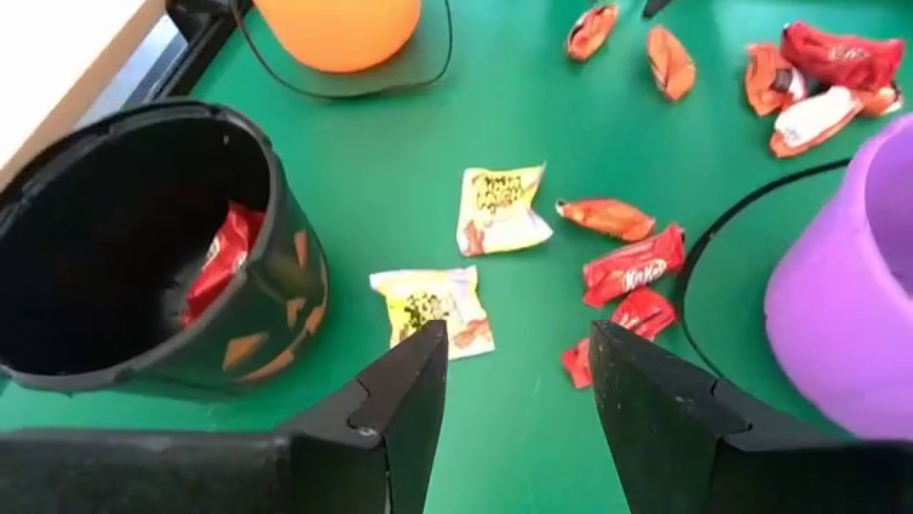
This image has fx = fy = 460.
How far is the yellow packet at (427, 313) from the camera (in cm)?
33.2
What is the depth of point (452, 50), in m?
0.470
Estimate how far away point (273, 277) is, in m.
0.242
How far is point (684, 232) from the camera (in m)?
0.338
